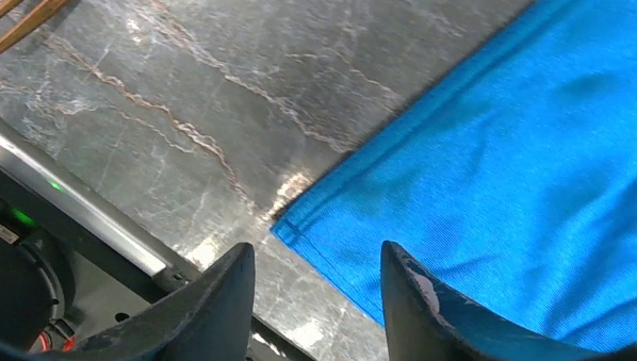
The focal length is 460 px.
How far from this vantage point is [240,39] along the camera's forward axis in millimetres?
134

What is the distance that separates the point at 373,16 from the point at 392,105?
27 millimetres

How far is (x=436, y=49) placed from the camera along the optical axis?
13.4 cm

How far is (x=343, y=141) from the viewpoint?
0.15 metres

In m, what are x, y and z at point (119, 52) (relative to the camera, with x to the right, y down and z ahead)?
(-0.058, -0.037, 0.136)

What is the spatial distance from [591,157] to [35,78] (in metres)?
0.18

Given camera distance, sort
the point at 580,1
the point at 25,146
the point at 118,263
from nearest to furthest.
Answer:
the point at 580,1 → the point at 25,146 → the point at 118,263

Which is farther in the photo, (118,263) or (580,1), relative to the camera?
(118,263)

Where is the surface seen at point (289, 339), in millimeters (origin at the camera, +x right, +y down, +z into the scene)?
(-12, 67, 192)

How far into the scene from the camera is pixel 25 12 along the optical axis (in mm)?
131

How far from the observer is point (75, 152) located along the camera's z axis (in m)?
0.15

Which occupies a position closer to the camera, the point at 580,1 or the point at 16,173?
the point at 580,1

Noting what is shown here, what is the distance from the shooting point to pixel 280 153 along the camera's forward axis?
0.495 ft

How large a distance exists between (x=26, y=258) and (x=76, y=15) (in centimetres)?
8.1

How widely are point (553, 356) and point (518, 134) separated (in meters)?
0.10

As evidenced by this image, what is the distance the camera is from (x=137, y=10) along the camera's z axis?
131mm

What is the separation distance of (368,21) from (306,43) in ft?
0.06

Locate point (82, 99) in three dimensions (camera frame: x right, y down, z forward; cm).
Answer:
(-7.3, -2.5, 14.4)

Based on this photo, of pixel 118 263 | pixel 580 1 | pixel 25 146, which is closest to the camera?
pixel 580 1

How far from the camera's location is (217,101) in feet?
0.47

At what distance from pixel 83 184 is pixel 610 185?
179mm

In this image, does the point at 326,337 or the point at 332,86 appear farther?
the point at 326,337

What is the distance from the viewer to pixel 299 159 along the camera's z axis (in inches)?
5.97
